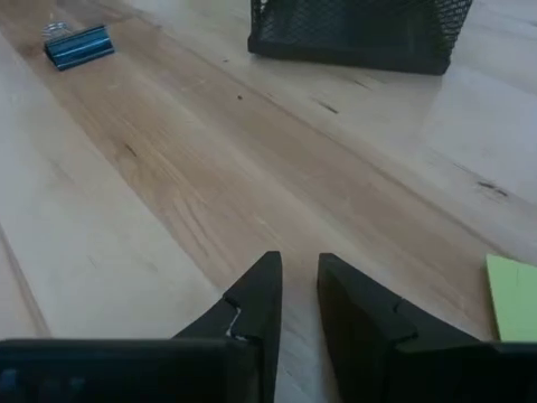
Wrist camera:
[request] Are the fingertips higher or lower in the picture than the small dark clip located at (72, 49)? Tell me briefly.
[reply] The fingertips are lower in the picture.
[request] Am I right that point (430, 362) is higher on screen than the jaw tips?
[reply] No.
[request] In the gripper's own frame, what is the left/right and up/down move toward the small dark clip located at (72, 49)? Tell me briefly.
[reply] 118 mm left and 64 mm up.
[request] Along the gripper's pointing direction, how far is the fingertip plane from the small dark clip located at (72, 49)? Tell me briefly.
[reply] Something like 119 mm.
